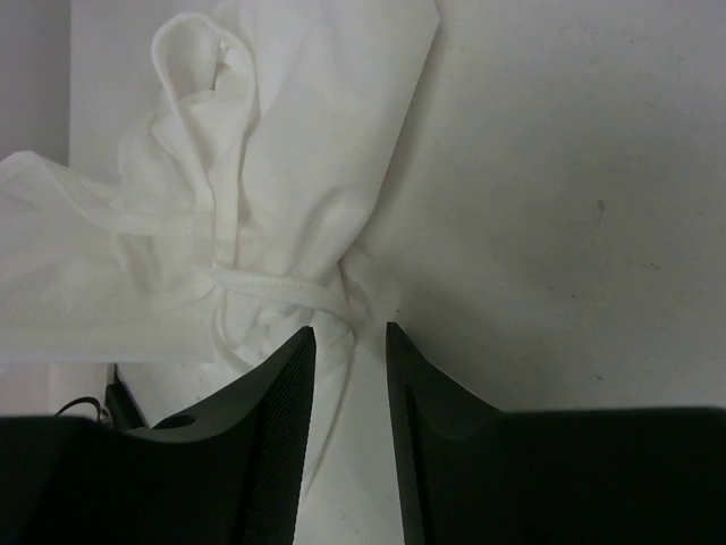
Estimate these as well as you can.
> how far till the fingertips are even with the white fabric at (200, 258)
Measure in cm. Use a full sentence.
The white fabric at (200, 258) lies ahead of the gripper tips, along the gripper axis, by 4.5cm.
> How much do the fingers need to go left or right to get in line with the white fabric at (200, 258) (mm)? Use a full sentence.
The left-right offset of the white fabric at (200, 258) with respect to the end effector is 64mm to the left.
